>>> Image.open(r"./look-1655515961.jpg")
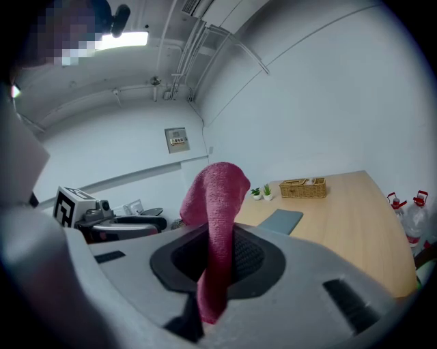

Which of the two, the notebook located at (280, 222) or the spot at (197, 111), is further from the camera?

The spot at (197, 111) is farther.

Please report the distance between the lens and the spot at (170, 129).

Roughly 213 cm from the viewpoint.

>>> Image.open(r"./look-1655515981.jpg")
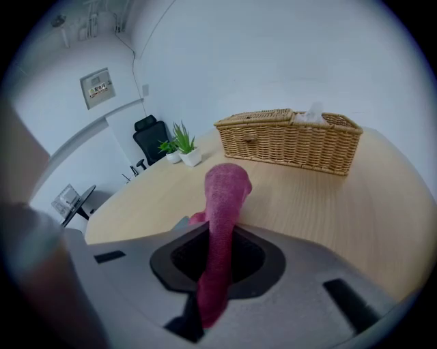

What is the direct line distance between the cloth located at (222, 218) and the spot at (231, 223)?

It's about 1 cm.

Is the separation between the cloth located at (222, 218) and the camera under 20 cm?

yep

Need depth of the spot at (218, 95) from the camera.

That's 72 cm.

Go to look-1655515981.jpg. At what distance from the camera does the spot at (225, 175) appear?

Estimated at 10 cm.

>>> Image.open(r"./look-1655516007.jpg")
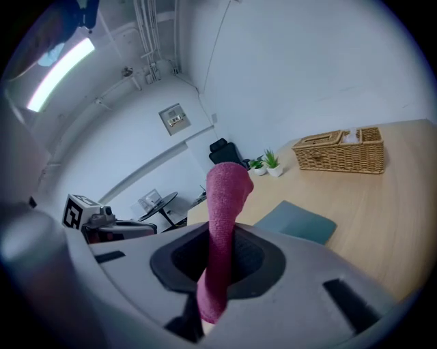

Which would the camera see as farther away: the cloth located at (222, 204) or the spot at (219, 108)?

That's the spot at (219, 108).

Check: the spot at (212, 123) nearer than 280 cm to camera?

yep

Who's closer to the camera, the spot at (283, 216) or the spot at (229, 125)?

That's the spot at (283, 216).

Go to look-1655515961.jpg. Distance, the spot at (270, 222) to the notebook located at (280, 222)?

That's roughly 5 cm.

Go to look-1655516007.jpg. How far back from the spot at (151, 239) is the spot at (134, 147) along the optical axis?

My estimate is 165 cm.

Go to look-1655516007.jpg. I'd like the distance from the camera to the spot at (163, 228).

It's about 192 cm away.

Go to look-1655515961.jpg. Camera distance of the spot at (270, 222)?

45 cm or so.

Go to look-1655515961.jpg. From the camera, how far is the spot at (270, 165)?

129 cm, roughly.

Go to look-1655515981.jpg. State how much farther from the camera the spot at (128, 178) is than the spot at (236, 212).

The spot at (128, 178) is 134 cm farther back.

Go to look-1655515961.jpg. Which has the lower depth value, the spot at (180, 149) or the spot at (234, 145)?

The spot at (234, 145) is in front.

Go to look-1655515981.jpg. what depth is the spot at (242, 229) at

I'd estimate 8 cm.

